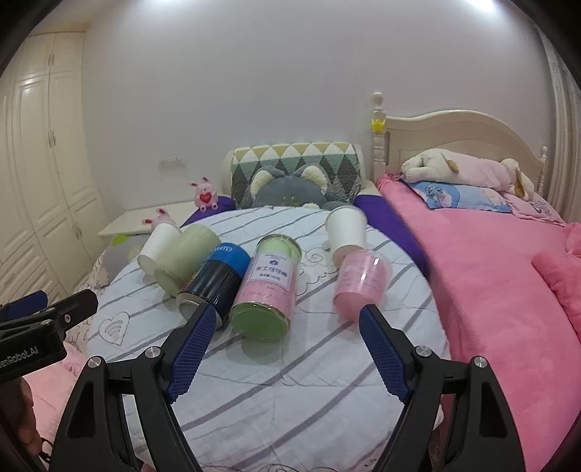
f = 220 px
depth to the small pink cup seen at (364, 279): 22.7 cm
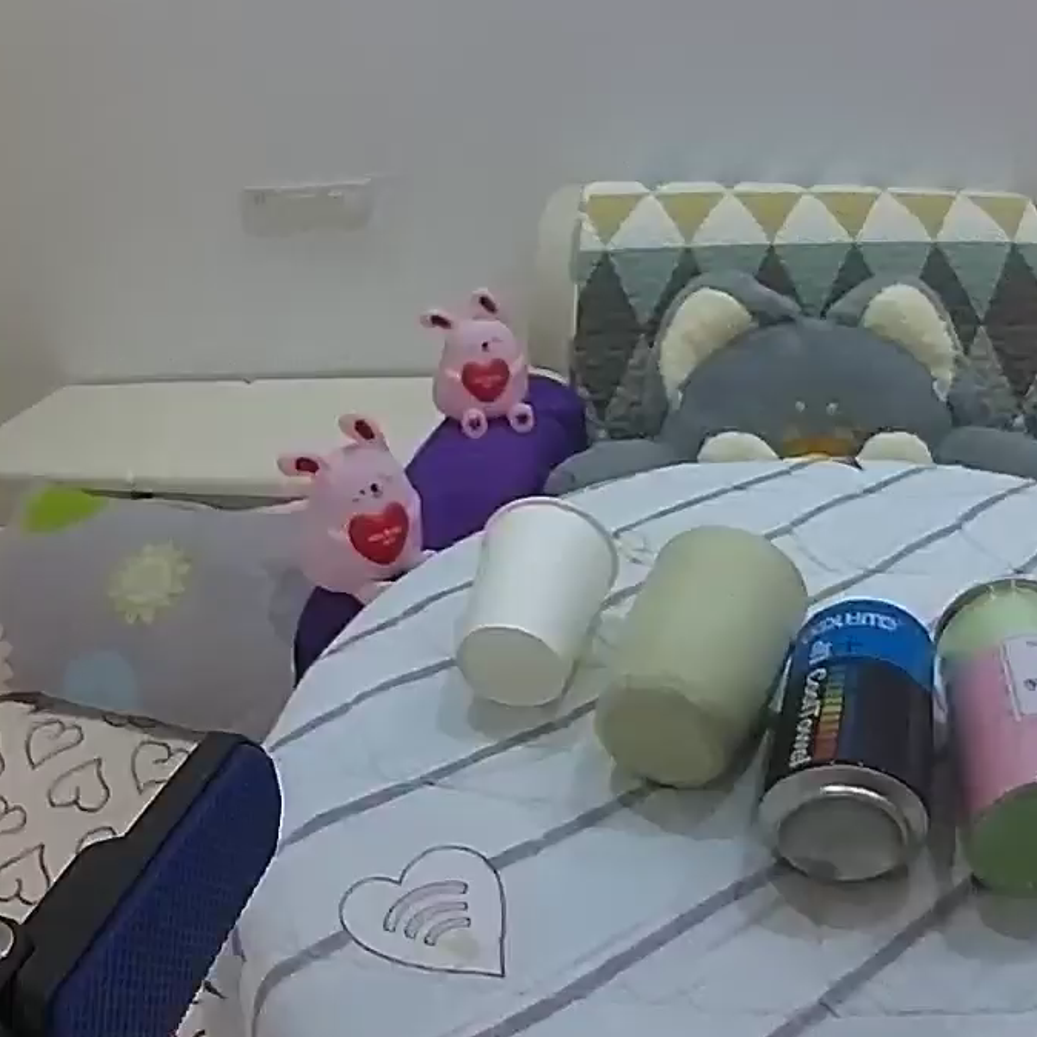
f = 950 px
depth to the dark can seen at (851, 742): 32.0 cm
